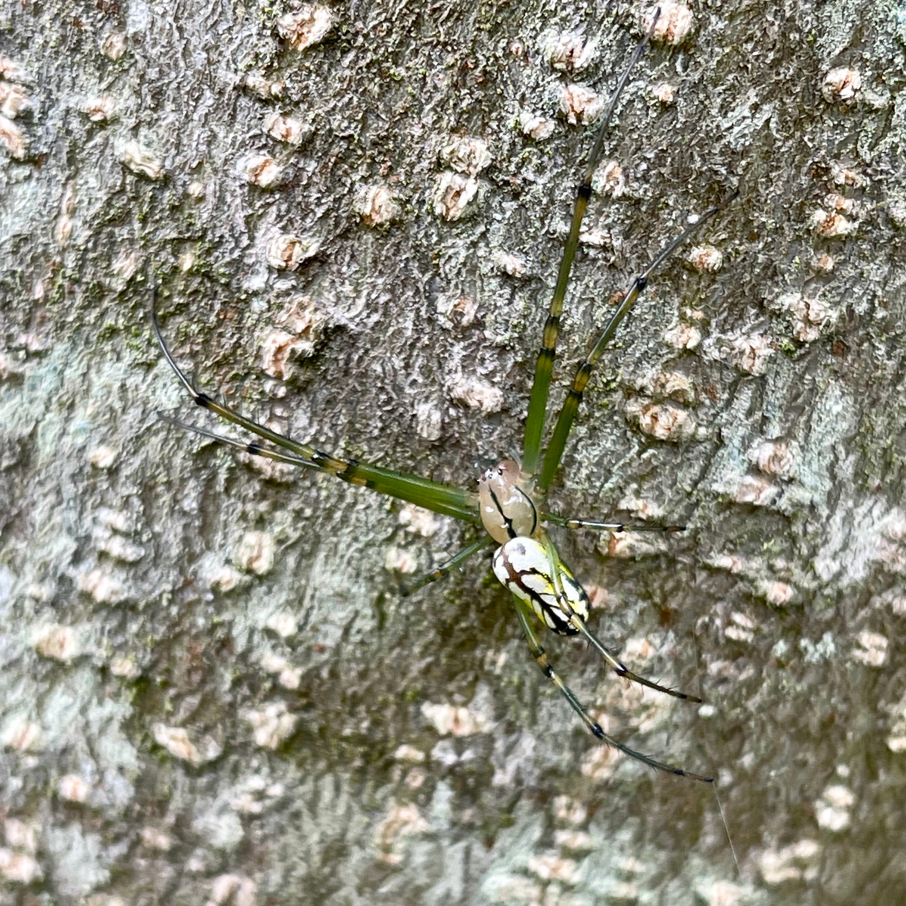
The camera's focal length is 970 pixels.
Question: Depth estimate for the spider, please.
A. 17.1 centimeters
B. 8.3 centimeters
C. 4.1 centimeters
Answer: C.

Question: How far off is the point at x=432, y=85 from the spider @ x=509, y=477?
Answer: 1.6 centimeters

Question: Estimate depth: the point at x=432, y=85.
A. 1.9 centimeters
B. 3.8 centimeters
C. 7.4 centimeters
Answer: B.

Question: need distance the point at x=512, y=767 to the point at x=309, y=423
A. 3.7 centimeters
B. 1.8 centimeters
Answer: B.

